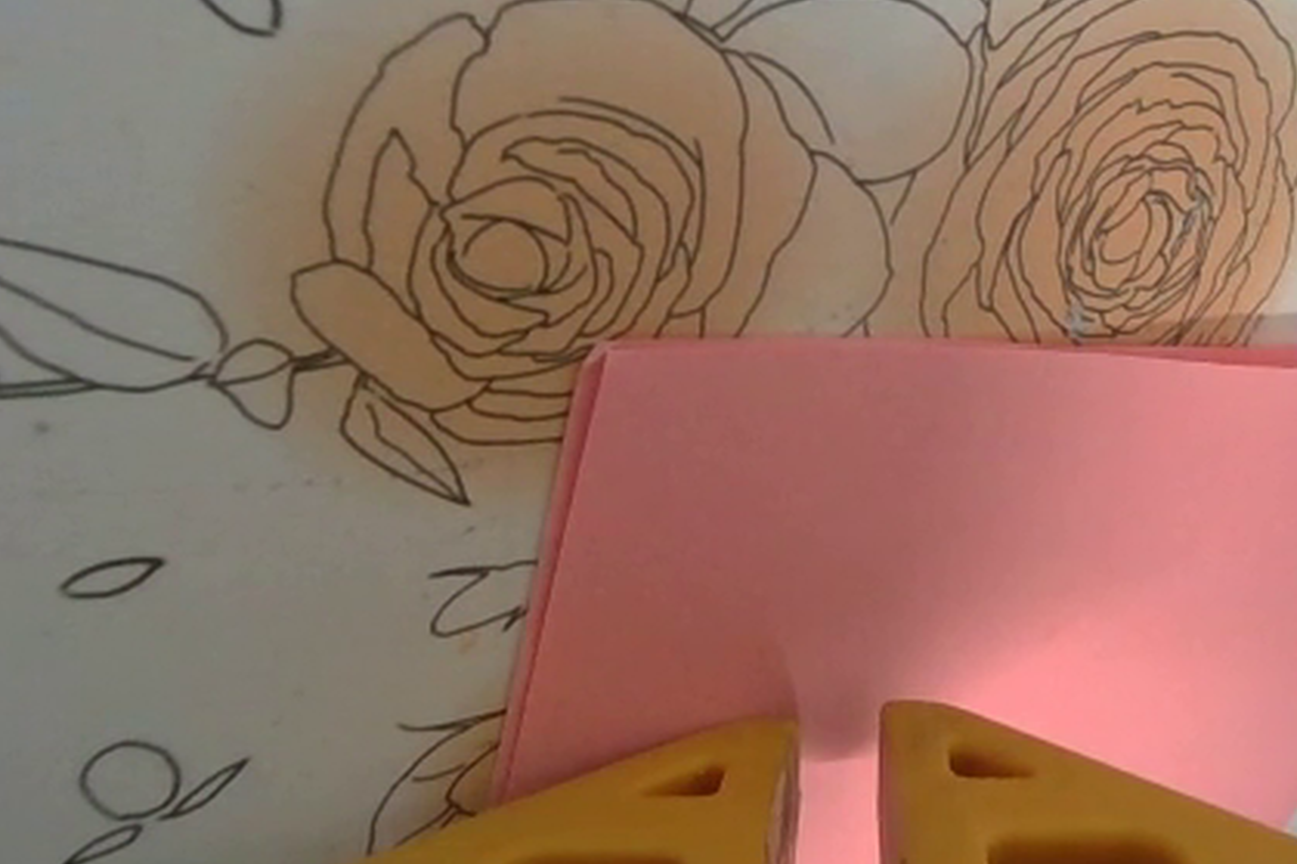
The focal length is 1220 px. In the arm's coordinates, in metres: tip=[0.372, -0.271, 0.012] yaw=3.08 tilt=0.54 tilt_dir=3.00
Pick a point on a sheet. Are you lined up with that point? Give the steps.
Sheet: at (1072, 558)
Spot straight below the gripper: (821, 749)
Offset right in the image ≈ 0.023 m
Offset up in the image ≈ 0.009 m
Image right, in the arm's axes = (cos(yaw), sin(yaw)) = (cos(3.08), sin(3.08)) = (-0.998, 0.062)
Image up, in the arm's axes = (-sin(yaw), cos(yaw)) = (-0.062, -0.998)
Move = offset right × image right + offset up × image up = 0.023 × (-0.998, 0.062) + 0.009 × (-0.062, -0.998) = (-0.024, -0.008) m
Target = tip + move = (0.372, -0.271) + (-0.024, -0.008) = (0.348, -0.279) m
Length of the move = √((-0.024)² + (-0.008)²) = 0.025 m
Lined up (within 0.02 m)? 0.025 ≥ 0.02, so no
